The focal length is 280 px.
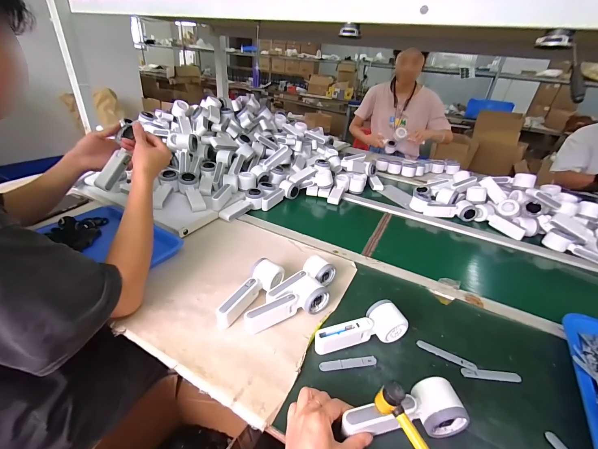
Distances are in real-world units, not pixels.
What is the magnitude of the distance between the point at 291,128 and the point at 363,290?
904mm

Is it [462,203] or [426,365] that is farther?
[462,203]

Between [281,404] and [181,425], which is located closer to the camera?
[281,404]

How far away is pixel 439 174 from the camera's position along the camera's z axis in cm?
142.0

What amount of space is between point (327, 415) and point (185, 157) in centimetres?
86.1

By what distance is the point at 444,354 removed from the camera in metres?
0.49

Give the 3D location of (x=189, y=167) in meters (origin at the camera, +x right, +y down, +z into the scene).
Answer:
(-0.374, -0.193, 0.947)

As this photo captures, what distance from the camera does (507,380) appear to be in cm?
46.0

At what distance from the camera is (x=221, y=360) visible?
454 millimetres

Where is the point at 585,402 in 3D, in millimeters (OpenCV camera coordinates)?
(418, 259, 406)

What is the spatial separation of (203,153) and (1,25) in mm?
587

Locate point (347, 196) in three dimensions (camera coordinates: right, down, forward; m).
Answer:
(0.188, -0.107, 1.068)

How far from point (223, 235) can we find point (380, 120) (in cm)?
135.8

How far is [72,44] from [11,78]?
63.7cm

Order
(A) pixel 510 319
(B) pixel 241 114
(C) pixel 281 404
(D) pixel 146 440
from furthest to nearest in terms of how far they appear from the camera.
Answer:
(B) pixel 241 114, (D) pixel 146 440, (A) pixel 510 319, (C) pixel 281 404

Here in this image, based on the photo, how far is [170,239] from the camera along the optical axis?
684 mm

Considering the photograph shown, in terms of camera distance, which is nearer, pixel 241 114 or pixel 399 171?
pixel 241 114

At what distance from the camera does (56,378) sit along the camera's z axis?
1.607 ft

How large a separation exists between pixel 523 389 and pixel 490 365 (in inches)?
1.95

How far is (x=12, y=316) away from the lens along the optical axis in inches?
14.11

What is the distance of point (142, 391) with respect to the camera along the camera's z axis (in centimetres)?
63.1

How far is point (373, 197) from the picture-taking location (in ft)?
3.66

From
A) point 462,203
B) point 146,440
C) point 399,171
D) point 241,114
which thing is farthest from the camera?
point 399,171
